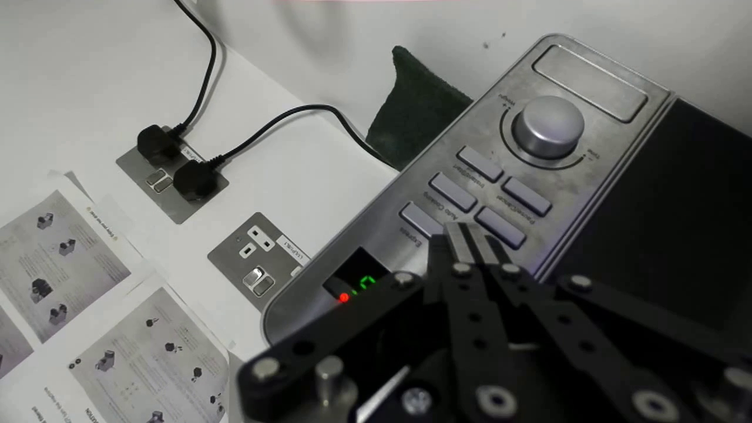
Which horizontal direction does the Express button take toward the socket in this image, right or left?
left

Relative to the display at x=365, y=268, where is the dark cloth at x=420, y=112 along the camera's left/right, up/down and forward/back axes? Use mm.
right: 52 mm, up: 121 mm, forward: 216 mm

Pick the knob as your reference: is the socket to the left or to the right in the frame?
left

